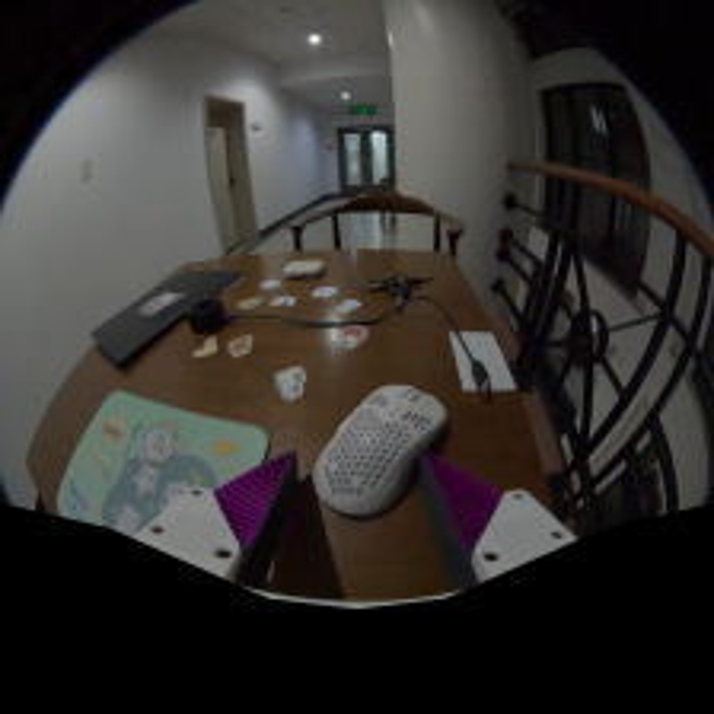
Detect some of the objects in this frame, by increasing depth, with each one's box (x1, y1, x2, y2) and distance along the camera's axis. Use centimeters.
1. white computer mouse: [312, 386, 446, 516]; 17.2 cm
2. black cable: [226, 296, 491, 398]; 26.0 cm
3. paper sticker: [274, 367, 306, 402]; 27.5 cm
4. white paper card: [449, 332, 516, 392]; 31.4 cm
5. paper sticker: [338, 325, 370, 351]; 33.1 cm
6. paper sticker: [226, 335, 252, 357]; 33.1 cm
7. paper sticker: [194, 338, 217, 357]; 33.4 cm
8. black laptop: [92, 271, 245, 367]; 35.0 cm
9. paper sticker: [137, 293, 185, 316]; 43.7 cm
10. wooden chair: [290, 182, 465, 258]; 109.7 cm

